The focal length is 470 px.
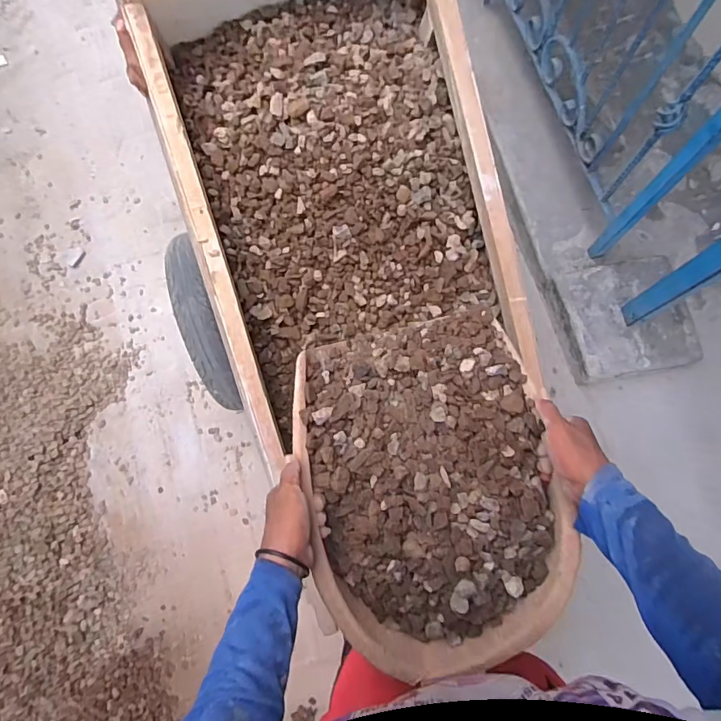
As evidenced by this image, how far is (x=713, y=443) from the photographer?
1440 millimetres

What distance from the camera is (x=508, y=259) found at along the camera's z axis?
2.536 ft

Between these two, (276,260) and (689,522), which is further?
(689,522)

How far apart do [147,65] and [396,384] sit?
59.9 centimetres

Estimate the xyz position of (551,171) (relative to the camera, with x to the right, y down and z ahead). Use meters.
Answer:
(0.632, -0.624, 1.556)

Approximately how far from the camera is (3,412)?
160.5 centimetres

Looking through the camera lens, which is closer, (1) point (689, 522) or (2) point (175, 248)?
(2) point (175, 248)

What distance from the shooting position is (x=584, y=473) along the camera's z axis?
51.3cm

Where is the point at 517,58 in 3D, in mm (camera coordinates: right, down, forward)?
(565, -1085, 1691)

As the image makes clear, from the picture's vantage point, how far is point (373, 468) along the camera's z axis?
0.604 meters

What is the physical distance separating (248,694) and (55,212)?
204.9 centimetres

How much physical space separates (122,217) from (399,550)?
1.763 m

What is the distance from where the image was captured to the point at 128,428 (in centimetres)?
156.9

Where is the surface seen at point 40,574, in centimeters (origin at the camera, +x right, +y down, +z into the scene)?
(-95.0, 63.6, 139.9)

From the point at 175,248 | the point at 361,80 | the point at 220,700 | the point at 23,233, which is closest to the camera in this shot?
the point at 220,700

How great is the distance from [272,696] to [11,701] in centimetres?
133.1

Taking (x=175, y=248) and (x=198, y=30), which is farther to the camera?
(x=175, y=248)

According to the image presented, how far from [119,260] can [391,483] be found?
1597 millimetres

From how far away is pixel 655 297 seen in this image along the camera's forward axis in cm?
126.3

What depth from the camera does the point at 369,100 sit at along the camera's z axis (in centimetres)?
76.8

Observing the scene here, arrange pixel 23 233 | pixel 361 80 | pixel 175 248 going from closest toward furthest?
pixel 361 80 → pixel 175 248 → pixel 23 233

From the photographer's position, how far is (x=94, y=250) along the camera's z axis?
1.805 m

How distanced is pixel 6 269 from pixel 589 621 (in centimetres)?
237.2
